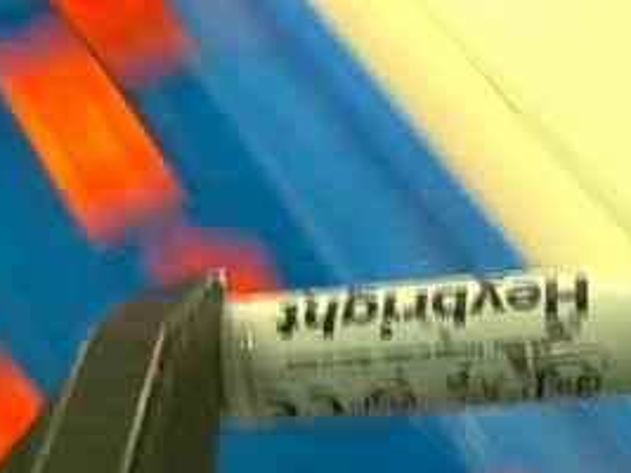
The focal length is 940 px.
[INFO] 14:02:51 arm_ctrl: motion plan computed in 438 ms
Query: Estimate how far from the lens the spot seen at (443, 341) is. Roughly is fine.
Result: 10 centimeters.
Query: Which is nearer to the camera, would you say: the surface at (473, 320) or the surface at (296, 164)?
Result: The surface at (473, 320).
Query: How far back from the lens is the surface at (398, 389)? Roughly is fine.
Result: 10 centimeters.
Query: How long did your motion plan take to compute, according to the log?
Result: 438 ms
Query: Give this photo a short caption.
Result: Close-up beside a gripper, with blurred background
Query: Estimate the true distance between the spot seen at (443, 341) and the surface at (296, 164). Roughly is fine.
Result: 17 centimeters.
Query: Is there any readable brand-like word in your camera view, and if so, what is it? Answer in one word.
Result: Heybright
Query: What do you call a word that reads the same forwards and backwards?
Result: A palindrome
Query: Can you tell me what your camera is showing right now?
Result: I can see a pale cylinder with dark printing next to a dark gripper finger, with blurred orange-red blocks on a blue surface and a pale yellow area behind.
